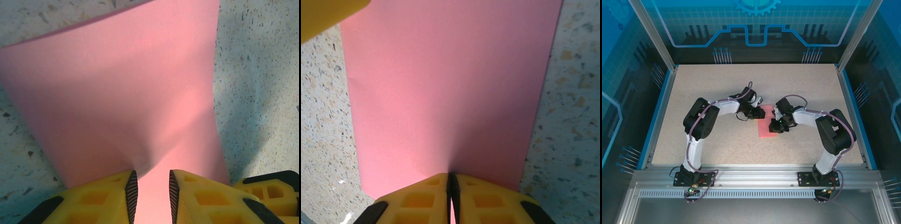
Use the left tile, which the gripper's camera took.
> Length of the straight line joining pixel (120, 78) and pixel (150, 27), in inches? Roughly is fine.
1 in
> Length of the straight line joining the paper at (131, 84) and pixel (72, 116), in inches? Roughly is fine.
1 in
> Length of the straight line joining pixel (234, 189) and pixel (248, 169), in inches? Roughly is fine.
5 in
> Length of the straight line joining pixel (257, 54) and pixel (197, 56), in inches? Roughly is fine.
3 in
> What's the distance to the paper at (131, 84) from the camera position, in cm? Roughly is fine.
8 cm
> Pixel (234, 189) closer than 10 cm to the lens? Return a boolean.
true
